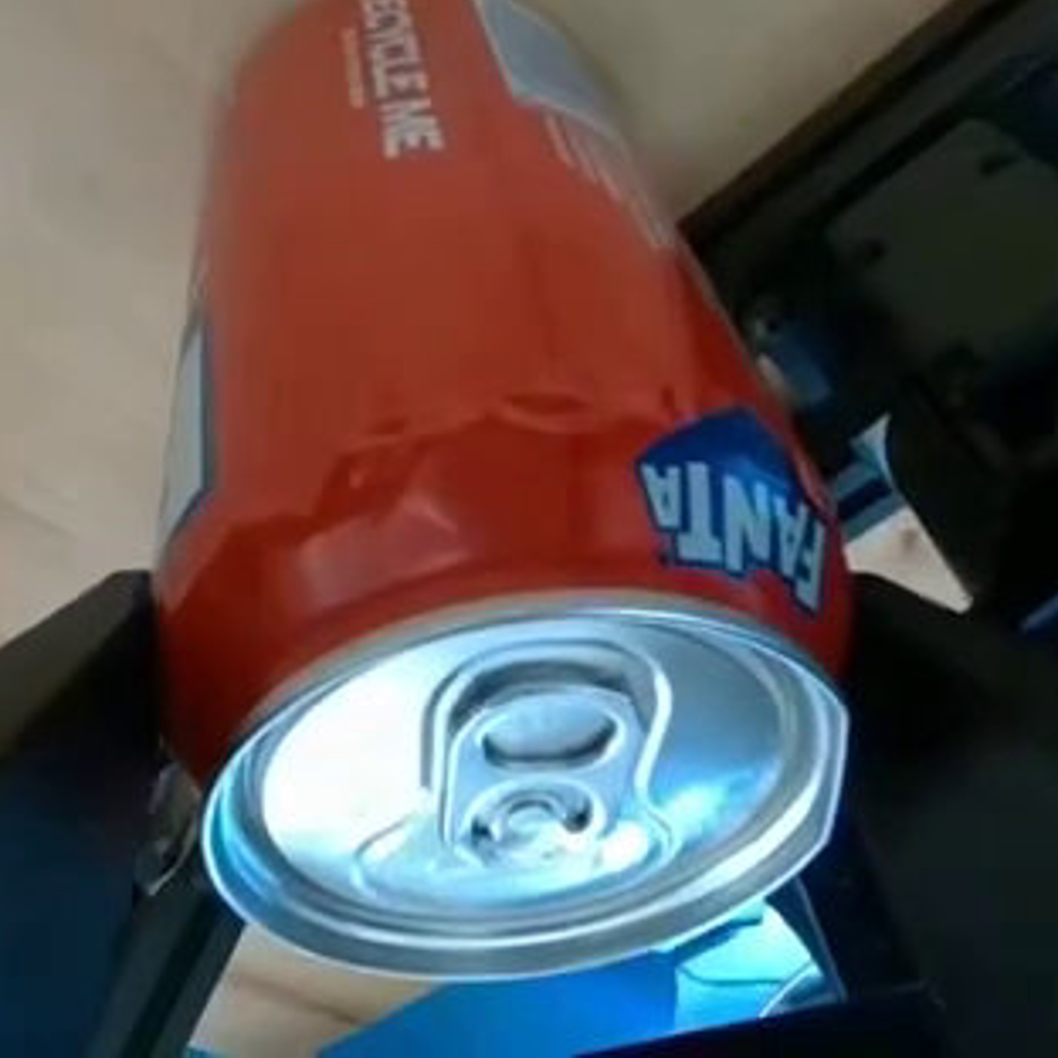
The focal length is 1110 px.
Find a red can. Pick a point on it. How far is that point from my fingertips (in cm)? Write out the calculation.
Where the fingertips would meet: at (518, 638), depth ≈ 10.9 cm
Red can: at (506, 567), depth ≈ 7.9 cm
Ahead = object depth - fingertip depth = 7.9 - 10.9 = -3.0 cm
Right of the fingertips ≈ -0.4 cm
Down from the fingertips ≈ -1.0 cm
Total distance = sqrt(ahead^2 + right^2 + down^2) = sqrt((-3.0)^2 + (-0.4)^2 + (-1.0)^2) = 3.2 cm
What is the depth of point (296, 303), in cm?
10.2
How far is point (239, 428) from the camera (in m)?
0.095
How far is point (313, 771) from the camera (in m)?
0.090
